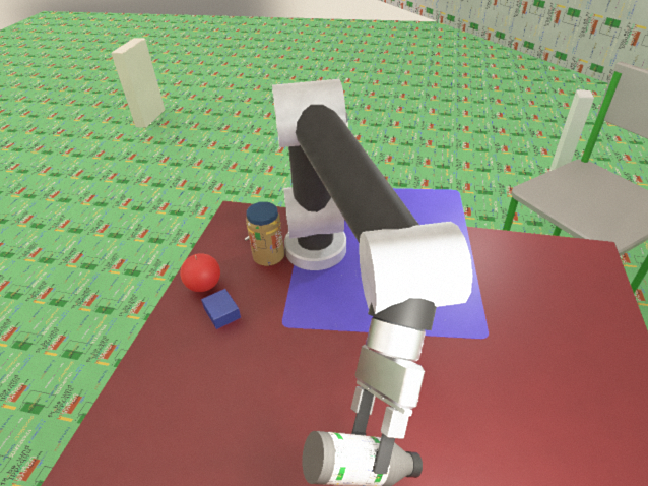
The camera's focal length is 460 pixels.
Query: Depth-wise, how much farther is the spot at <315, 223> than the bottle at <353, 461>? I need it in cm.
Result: 40.5
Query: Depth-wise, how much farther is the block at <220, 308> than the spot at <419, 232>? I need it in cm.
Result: 33.4
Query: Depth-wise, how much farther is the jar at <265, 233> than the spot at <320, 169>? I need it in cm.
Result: 25.4
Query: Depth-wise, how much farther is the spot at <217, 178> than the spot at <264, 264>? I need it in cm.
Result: 170.1
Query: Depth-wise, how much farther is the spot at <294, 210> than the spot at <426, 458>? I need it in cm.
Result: 22.8
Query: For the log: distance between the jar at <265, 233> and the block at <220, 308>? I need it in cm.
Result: 17.7
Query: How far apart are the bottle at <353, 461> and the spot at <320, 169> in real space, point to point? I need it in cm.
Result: 40.1
